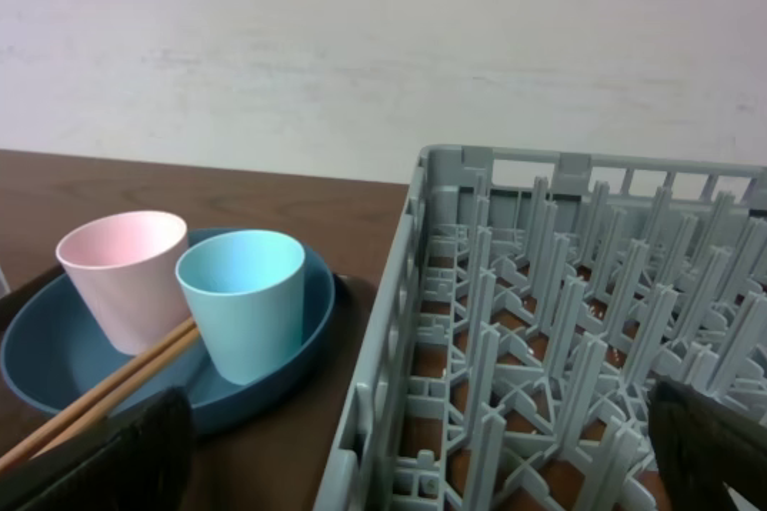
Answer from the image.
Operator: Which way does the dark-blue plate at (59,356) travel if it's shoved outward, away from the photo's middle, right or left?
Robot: left
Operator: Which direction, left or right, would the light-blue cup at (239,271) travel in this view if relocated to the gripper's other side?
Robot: right
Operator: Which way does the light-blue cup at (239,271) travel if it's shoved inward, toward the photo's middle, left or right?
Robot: right
